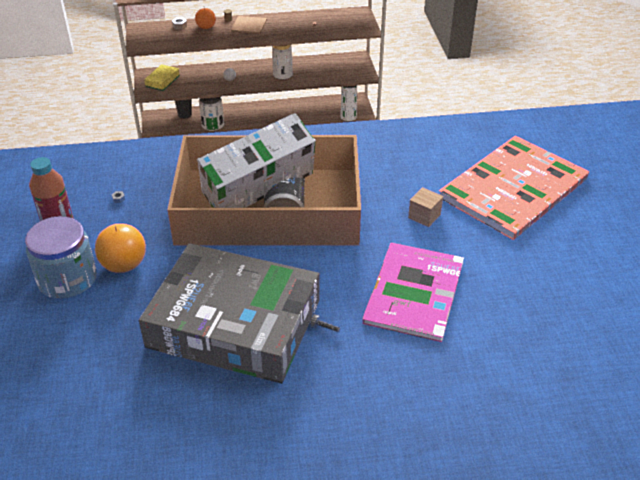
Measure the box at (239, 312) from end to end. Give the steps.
Real size ~ 21.5 cm
Opposite edges: (158, 291), (305, 329)
Size in the image = sqrt((305 - 158)**2 + (329 - 291)**2) = 152 px
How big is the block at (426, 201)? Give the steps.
Real size ~ 5.6 cm
Opposite edges: (418, 222), (431, 191)
Size in the image = sqrt((431 - 418)**2 + (222 - 191)**2) = 34 px
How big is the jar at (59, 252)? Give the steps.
Real size ~ 12.0 cm
Opposite edges: (48, 218), (73, 295)
Size in the image = sqrt((73 - 48)**2 + (295 - 218)**2) = 81 px
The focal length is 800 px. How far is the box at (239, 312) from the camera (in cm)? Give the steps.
Depth = focal length * real size / size in the image = 800 * 21.5 / 152 = 113.2 cm
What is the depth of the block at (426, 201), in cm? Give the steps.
Depth = focal length * real size / size in the image = 800 * 5.6 / 34 = 131.8 cm
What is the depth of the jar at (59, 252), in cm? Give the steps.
Depth = focal length * real size / size in the image = 800 * 12.0 / 81 = 118.5 cm
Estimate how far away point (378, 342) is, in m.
1.146
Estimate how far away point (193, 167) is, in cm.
143.4
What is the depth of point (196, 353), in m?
1.107
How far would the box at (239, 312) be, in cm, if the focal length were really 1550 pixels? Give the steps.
Depth = focal length * real size / size in the image = 1550 * 21.5 / 152 = 219.2 cm
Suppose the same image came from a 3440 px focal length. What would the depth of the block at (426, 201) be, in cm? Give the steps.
Depth = focal length * real size / size in the image = 3440 * 5.6 / 34 = 566.6 cm
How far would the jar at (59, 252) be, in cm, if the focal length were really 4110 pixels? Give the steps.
Depth = focal length * real size / size in the image = 4110 * 12.0 / 81 = 608.9 cm
